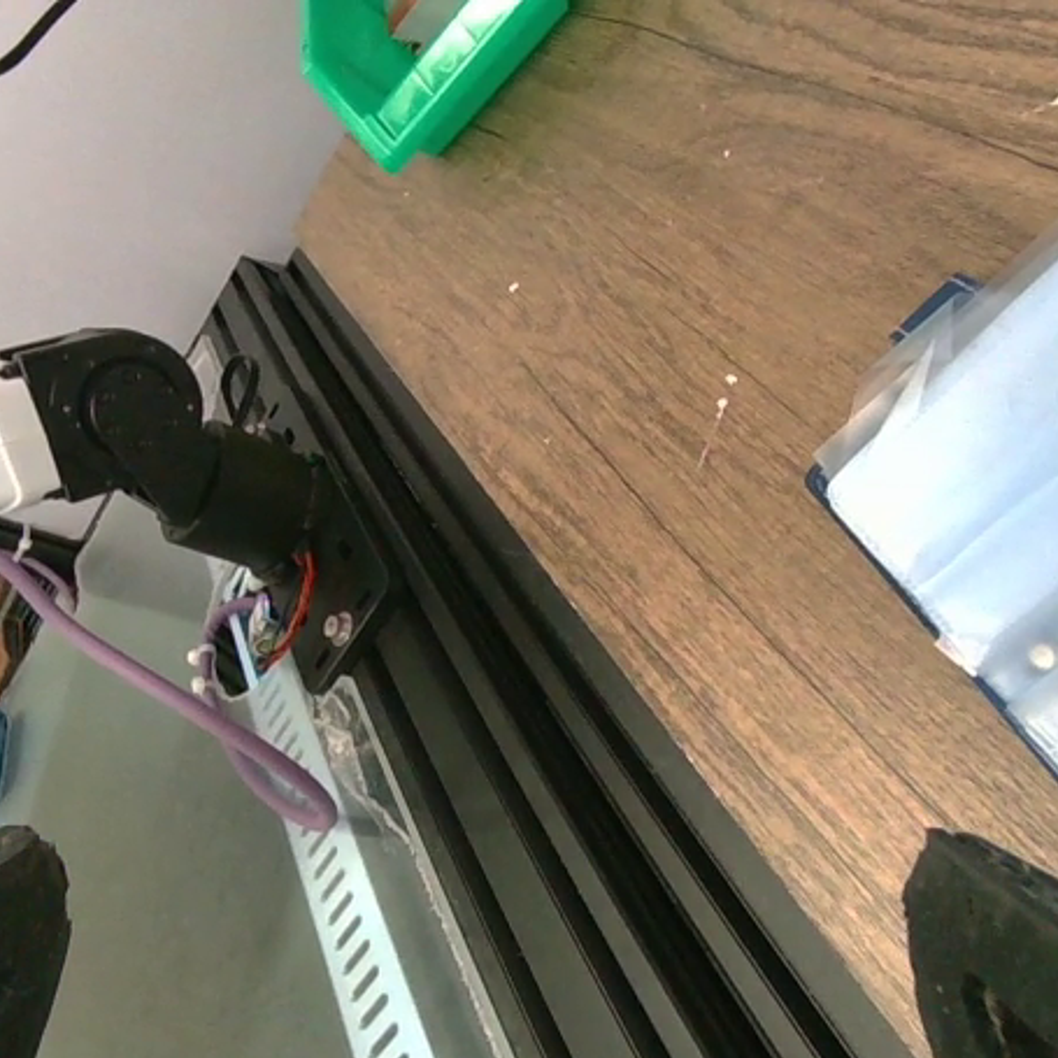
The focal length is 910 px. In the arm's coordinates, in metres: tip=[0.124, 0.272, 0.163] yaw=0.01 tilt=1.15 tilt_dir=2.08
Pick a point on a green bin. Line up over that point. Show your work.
Green bin: pixel (408, 103)
Going straight down, the gripper lands at: (1018, 962)
Offset right in the image ≈ -0.157 m
Offset up in the image ≈ 0.386 m
Image right, in the arm's axes = (cos(yaw), sin(yaw)) = (cos(0.01), sin(0.01)) = (1.000, 0.010)
Image up, in the arm's axes = (-sin(yaw), cos(yaw)) = (-0.010, 1.000)
Move = offset right × image right + offset up × image up = -0.157 × (1.000, 0.010) + 0.386 × (-0.010, 1.000) = (-0.161, 0.384) m
Target = tip + move = (0.124, 0.272) + (-0.161, 0.384) = (-0.037, 0.656) m
Distance to move = √((-0.161)² + 0.384²) = 0.416 m
Lined up before moving (within 0.02 m)? 0.416 ≥ 0.02, so no
